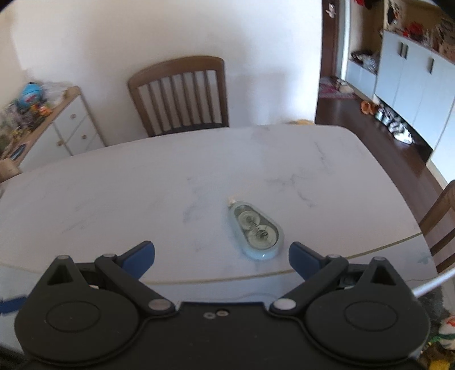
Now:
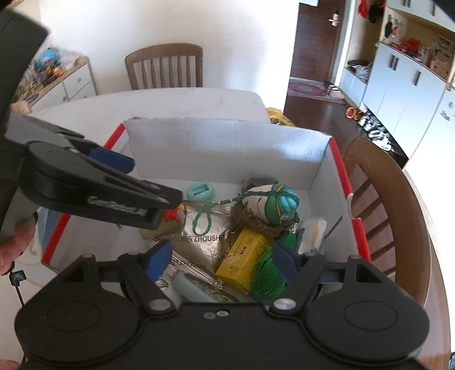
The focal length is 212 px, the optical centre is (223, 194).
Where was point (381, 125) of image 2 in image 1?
[397, 115]
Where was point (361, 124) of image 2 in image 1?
[379, 118]
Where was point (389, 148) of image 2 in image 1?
[410, 140]
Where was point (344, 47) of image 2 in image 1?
[345, 38]
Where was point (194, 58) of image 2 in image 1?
[214, 73]
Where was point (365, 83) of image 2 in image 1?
[375, 74]
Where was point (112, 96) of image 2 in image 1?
[136, 147]
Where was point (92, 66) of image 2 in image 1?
[86, 97]
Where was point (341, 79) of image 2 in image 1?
[347, 72]
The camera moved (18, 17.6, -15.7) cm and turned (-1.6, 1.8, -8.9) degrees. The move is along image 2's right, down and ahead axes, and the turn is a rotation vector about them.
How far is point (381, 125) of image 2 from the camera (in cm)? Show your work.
In image 1: (397, 115)
Lens distortion: too large to triangulate
Depth by eye: about 169.1 cm
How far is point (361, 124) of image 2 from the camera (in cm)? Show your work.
In image 1: (379, 118)
Lens distortion: too large to triangulate
Depth by eye: about 184.6 cm
